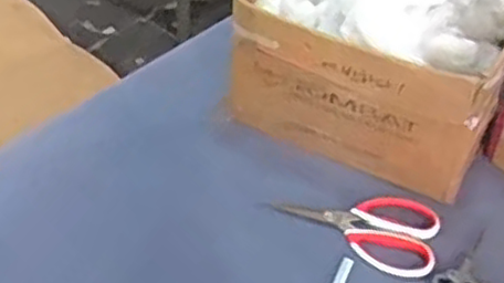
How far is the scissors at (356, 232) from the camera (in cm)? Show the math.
Edges: (270, 205), (440, 230)
True size across the view ≈ 18.9 cm
Apparent size = √((440 − 270)² + (230 − 205)²) = 172 px
Focal length ≈ 780 px
Distance = focal length × true size / apparent size = 780 × 18.9 / 172 = 85.7 cm
